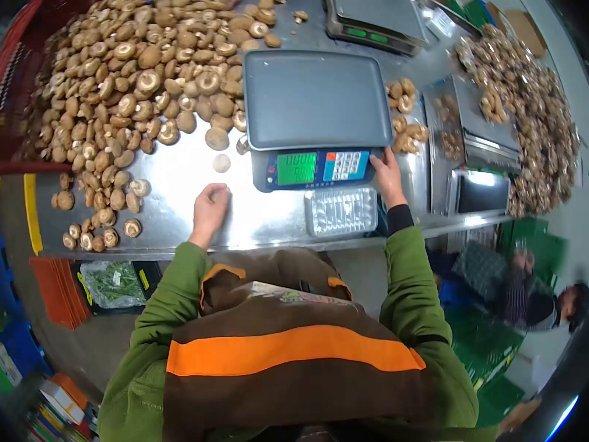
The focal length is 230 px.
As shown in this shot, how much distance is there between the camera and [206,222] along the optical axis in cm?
41.4

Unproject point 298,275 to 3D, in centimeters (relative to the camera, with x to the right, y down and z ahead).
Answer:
(0.8, 9.6, 39.3)

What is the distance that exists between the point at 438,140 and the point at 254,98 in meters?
0.56

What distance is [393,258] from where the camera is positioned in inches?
15.99

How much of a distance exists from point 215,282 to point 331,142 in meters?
0.38

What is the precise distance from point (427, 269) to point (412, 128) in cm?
42.6

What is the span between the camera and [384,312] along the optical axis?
0.36 metres

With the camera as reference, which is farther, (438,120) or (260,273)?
(438,120)

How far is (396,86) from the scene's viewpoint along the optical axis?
1.699 ft

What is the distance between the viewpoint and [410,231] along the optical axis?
1.306 feet

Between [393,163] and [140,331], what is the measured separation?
60.1 centimetres

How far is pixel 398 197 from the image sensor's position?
443 millimetres

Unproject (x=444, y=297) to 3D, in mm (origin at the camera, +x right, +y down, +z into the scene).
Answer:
(1315, 678, 1573)

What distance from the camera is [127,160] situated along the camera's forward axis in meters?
0.45

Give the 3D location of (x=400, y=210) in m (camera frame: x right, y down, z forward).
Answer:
(0.230, -0.021, 0.448)

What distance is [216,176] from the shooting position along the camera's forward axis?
1.97m

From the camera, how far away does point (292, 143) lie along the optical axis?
1.460ft

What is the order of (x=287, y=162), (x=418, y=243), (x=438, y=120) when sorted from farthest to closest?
(x=438, y=120)
(x=287, y=162)
(x=418, y=243)

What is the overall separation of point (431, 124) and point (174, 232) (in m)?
0.85

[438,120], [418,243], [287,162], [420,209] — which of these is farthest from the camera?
[420,209]

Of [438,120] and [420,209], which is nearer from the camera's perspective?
[438,120]

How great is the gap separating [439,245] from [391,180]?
5.299ft
